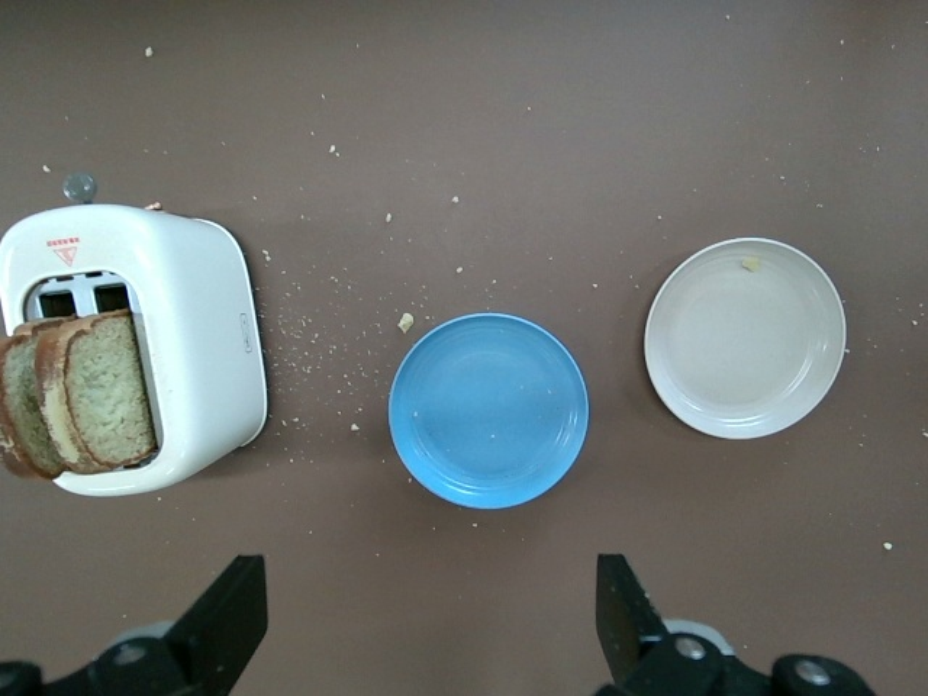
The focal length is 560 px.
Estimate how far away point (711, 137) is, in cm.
54.5
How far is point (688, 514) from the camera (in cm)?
58.7
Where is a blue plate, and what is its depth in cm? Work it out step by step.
Position in the image: (487, 395)
Edges: (389, 411), (587, 411)
Size in pixels = 587 − 389 = 198 px
Actual size ≈ 19.7 cm
Distance from the camera = focal length × actual size / size in pixels = 560 × 19.7 / 198 = 55.7 cm
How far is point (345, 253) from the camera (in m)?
0.56
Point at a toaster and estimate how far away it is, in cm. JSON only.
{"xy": [79, 260], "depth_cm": 40.6}
